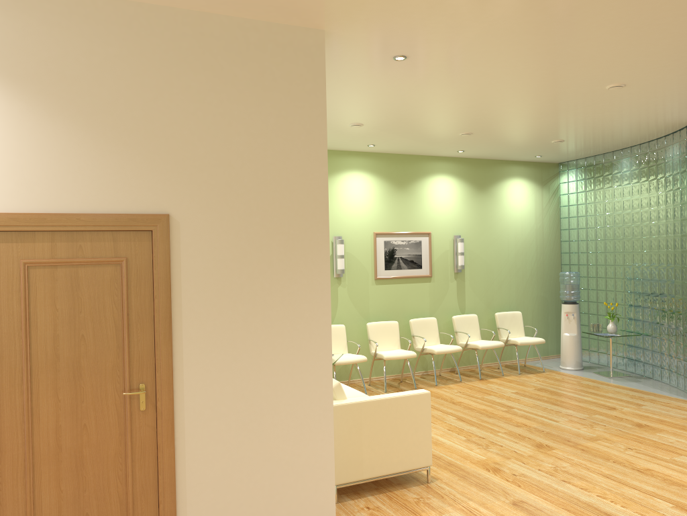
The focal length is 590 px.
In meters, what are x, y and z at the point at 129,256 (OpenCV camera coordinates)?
(-1.23, -0.01, 3.44)

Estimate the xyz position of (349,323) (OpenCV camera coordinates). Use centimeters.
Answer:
(9, 94, 857)

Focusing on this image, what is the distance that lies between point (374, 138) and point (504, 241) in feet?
10.8

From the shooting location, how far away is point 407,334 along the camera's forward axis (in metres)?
8.98

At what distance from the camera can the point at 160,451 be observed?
3479 mm

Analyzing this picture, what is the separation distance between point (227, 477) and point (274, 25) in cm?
285

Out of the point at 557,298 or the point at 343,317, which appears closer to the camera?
the point at 343,317

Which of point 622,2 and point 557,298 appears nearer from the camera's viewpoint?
point 622,2

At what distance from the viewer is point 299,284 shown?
387cm

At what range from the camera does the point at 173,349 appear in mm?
3528

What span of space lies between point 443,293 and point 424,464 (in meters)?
4.71

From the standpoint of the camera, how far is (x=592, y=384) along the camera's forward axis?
322 inches

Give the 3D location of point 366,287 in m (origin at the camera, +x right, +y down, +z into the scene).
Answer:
(0.34, 0.44, 8.69)

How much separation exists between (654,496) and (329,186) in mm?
5490

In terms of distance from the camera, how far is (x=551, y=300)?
10.2 m

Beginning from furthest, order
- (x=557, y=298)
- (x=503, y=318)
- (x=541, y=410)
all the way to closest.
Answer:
(x=557, y=298) > (x=503, y=318) > (x=541, y=410)

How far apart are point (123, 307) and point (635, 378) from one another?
7.56m

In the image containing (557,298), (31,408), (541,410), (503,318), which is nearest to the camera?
(31,408)

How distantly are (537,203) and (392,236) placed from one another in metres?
2.87

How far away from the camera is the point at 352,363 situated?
25.5 feet

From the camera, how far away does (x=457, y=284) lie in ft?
30.8

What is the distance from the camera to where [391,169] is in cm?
887

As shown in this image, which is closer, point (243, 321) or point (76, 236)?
point (76, 236)
